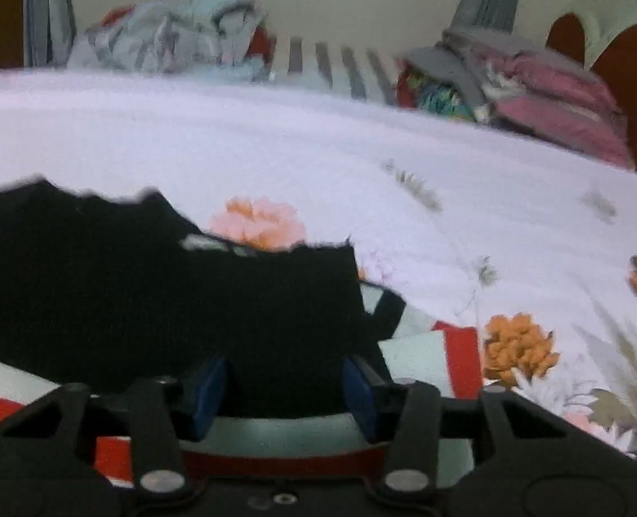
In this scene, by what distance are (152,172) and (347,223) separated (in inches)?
5.60

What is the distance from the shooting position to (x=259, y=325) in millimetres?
189

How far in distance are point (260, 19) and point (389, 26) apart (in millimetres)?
605

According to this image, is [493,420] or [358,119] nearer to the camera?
[493,420]

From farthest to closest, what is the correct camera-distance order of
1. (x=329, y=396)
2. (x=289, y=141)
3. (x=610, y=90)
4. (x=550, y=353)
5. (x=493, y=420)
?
(x=610, y=90) → (x=289, y=141) → (x=550, y=353) → (x=329, y=396) → (x=493, y=420)

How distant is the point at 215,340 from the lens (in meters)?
0.180

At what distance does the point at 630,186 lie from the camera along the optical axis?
41.5 cm

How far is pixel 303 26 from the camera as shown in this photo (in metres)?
1.520

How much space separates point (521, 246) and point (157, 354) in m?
0.262

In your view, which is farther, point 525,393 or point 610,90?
point 610,90

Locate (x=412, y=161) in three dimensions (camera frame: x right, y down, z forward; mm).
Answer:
(81, -82, 342)

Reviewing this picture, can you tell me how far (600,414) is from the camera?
0.194 meters

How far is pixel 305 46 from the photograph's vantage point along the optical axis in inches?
57.84

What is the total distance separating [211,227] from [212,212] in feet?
0.050

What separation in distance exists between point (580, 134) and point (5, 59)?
2283 mm

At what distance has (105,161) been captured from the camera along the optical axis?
27.5 cm

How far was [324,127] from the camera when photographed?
14.12 inches

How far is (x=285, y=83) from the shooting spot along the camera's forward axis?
45.75 inches

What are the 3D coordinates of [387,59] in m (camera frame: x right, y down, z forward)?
(0.288, -0.799, 1.519)

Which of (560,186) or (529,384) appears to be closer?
(529,384)

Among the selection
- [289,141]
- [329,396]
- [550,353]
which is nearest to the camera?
[329,396]

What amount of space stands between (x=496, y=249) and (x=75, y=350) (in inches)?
10.71

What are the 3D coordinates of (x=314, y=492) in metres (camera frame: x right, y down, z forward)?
(0.000, 0.035, 0.055)
